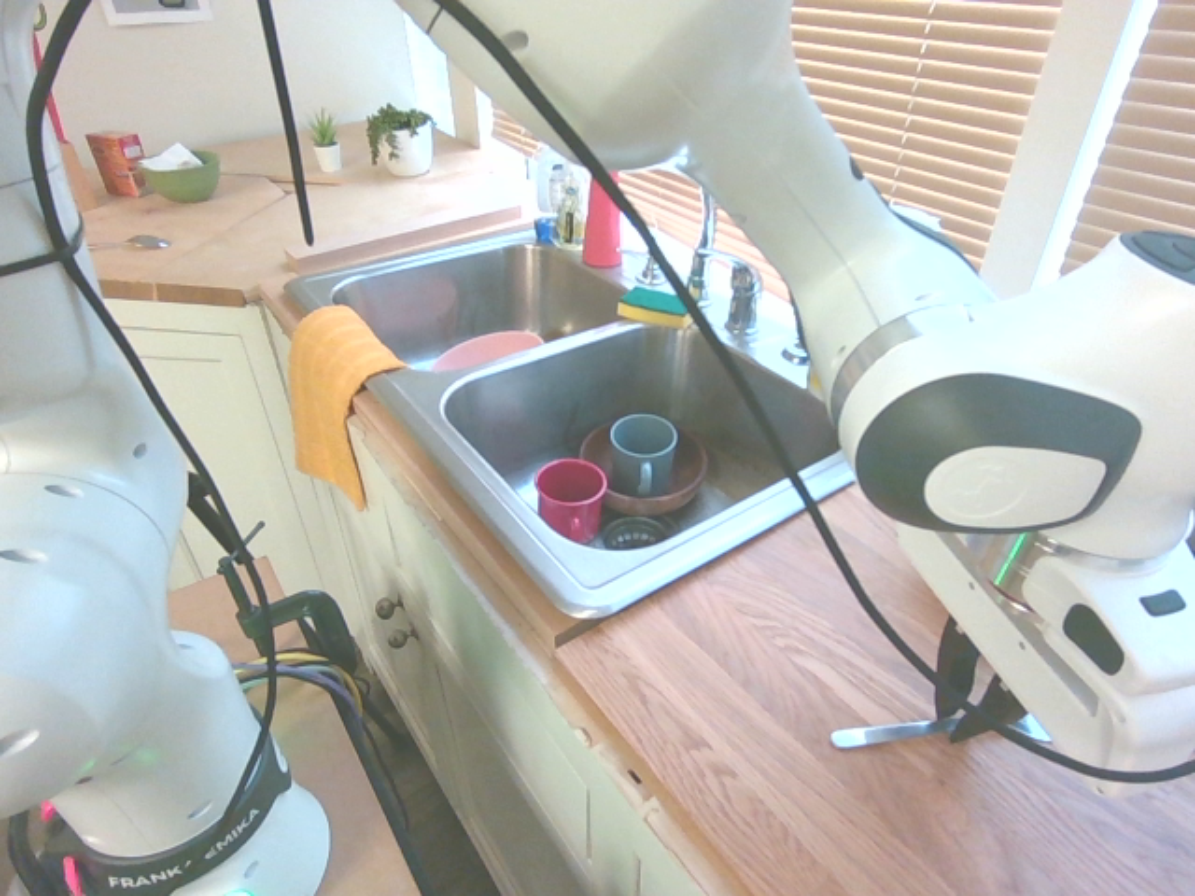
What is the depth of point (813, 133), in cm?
32.8
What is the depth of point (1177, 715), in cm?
33.3
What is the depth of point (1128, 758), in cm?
34.1
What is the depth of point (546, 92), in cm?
21.8
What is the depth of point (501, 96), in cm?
23.3
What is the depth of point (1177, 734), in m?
0.34
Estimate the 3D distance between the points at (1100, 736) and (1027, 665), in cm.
4.9
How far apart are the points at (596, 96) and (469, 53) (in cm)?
4.2
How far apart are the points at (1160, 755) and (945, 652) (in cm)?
14.7
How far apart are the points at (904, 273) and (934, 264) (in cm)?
1.7
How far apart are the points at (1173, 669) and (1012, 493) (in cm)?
11.5
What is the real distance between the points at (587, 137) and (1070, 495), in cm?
23.6
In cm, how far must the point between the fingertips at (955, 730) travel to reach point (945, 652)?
6.6
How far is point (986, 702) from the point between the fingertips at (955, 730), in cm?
6.6
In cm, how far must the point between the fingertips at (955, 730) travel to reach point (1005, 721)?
6.7
